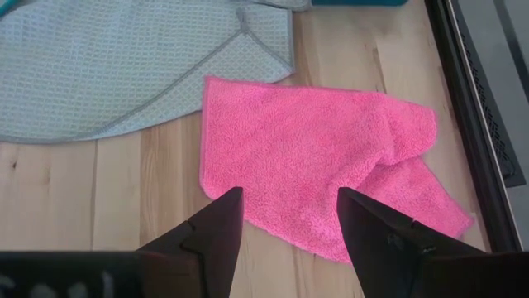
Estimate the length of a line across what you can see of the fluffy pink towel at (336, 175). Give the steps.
Real size ≈ 29.0 cm
Opposite edges: (201, 163), (441, 185)
Size in the image = sqrt((441 - 201)^2 + (185 - 163)^2) = 241 px
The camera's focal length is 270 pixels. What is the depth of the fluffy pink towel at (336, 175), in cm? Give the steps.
Distance = focal length * real size / size in the image = 270 * 29.0 / 241 = 32.5 cm
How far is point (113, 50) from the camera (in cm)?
30.9
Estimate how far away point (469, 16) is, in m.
1.569
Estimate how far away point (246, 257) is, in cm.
28.1
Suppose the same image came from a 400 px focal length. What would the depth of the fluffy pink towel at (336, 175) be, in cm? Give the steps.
Distance = focal length * real size / size in the image = 400 * 29.0 / 241 = 48.1 cm
